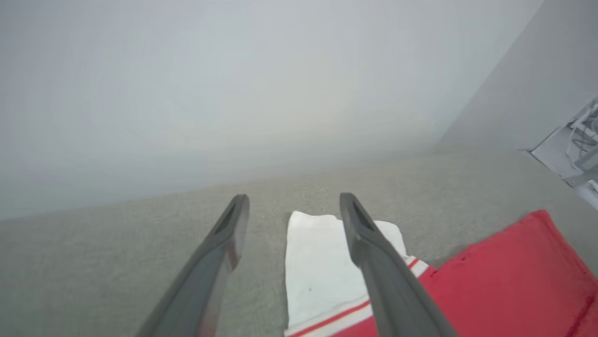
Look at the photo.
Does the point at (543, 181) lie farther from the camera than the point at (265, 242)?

yes

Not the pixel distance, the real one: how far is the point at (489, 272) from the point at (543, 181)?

roughly 36.6 cm

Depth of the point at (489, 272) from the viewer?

roughly 27.4 cm

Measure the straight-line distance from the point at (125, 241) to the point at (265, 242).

roughly 15.2 cm

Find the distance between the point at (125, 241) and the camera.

roughly 23.8 cm

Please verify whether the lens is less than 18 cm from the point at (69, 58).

no

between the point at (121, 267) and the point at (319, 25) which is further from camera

the point at (319, 25)

